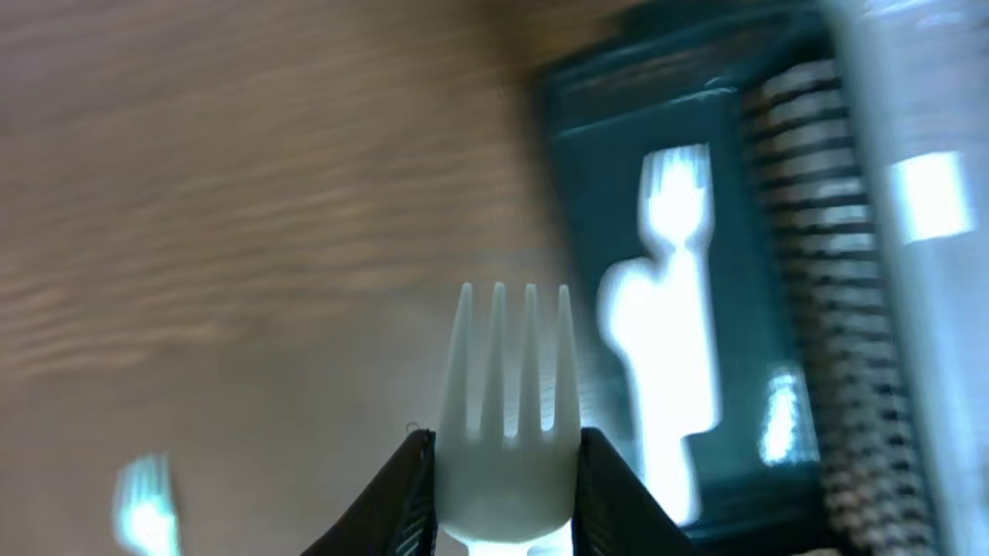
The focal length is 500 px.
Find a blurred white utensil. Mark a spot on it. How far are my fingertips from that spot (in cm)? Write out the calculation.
Where the fingertips would meet: pixel (492, 456), depth ~ 9.5 cm
Blurred white utensil: pixel (144, 502), depth ~ 30.7 cm
Ahead = object depth - fingertip depth = 30.7 - 9.5 = 21.2 cm
Right of the fingertips ~ -21.8 cm
Down from the fingertips ~ 10.5 cm
Straight-line distance = sqrt(ahead**2 + right**2 + down**2) = sqrt(21.2**2 + (-21.8)**2 + 10.5**2) = 32.2 cm
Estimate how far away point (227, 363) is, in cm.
29.7
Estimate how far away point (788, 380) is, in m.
0.284
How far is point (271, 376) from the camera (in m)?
0.298
